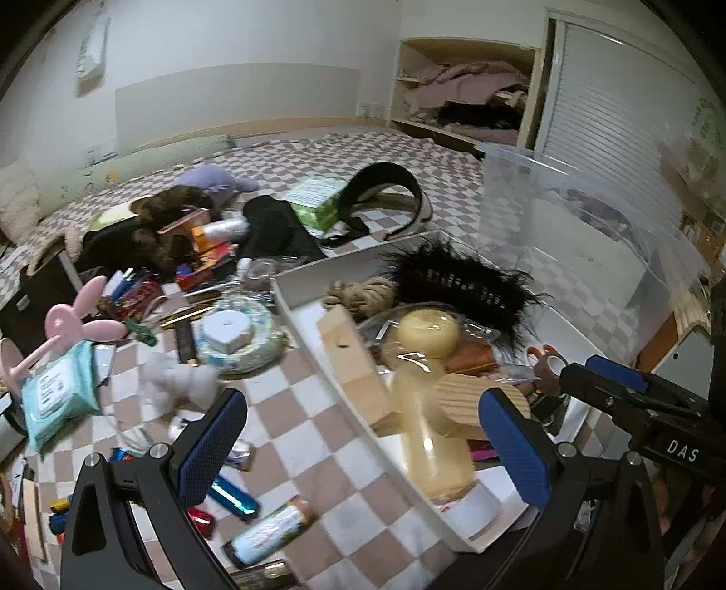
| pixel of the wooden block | (357, 362) |
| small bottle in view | Y |
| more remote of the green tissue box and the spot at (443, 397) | green tissue box |
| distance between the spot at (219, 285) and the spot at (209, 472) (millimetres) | 284 |
